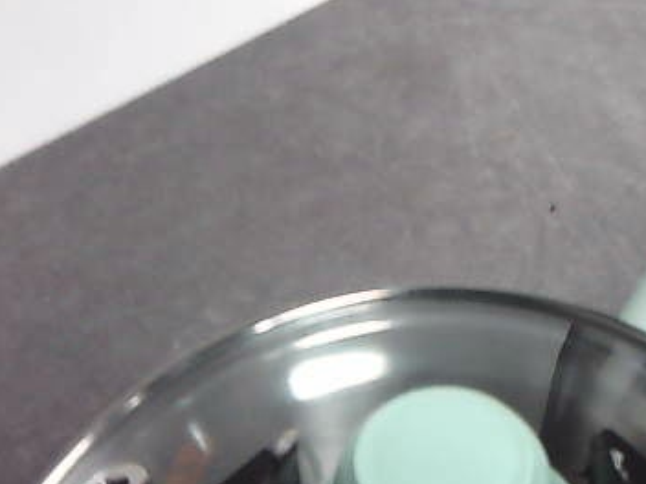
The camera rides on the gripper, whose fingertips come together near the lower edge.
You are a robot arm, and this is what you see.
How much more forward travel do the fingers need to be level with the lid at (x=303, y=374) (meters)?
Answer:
0.072 m
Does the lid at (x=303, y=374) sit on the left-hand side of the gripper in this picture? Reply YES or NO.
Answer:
YES
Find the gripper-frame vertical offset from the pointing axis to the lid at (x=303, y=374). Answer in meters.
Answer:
down by 0.025 m
